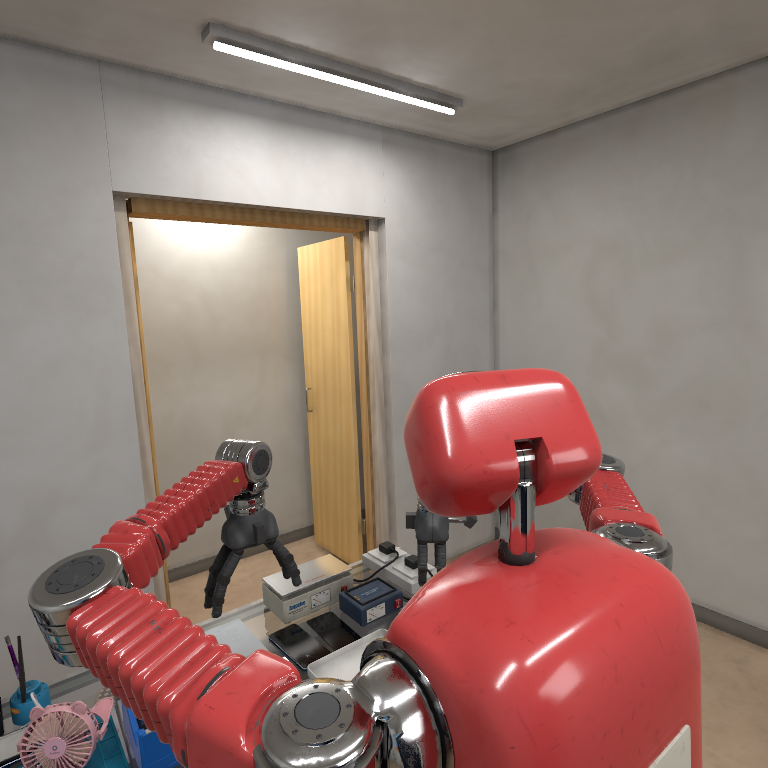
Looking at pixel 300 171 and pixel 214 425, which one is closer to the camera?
pixel 300 171

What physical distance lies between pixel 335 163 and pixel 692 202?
169.3 cm

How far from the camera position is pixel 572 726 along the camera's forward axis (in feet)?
1.278

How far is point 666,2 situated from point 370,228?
1.559 m

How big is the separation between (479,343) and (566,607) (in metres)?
2.963

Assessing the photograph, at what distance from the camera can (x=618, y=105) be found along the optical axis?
2.597m

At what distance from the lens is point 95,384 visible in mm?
2027

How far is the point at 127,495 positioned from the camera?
213.2cm

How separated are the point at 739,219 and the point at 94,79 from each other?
267.3 cm

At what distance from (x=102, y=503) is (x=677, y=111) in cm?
304.2

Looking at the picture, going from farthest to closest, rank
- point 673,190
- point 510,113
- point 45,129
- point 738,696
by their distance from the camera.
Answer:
point 510,113
point 673,190
point 738,696
point 45,129

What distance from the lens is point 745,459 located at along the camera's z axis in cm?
235.4

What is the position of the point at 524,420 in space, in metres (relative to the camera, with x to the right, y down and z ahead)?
(0.139, 0.036, 0.515)

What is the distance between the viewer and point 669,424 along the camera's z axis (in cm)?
260.0

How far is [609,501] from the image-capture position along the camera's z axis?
0.845 m

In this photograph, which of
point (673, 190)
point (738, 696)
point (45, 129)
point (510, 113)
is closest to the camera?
point (45, 129)

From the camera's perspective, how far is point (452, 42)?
1921mm

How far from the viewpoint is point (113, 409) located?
207.3cm

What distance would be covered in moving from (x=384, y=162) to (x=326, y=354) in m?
1.150

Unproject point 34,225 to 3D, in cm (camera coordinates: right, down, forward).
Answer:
(-124.9, -56.7, 186.6)

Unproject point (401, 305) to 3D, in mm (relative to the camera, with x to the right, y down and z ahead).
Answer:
(98, -440, 2926)

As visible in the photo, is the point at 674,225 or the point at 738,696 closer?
the point at 738,696

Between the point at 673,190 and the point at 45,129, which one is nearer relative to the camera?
the point at 45,129
